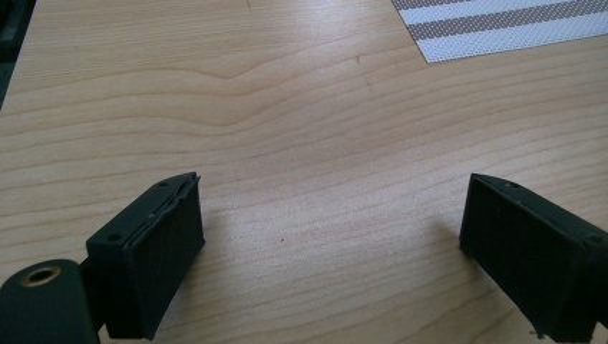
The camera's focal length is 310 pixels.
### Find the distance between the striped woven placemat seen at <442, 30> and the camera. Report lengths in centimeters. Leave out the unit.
14.7

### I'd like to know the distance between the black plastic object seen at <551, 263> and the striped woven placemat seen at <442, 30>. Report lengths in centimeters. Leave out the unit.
11.7

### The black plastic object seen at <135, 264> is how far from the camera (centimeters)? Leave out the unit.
6.9

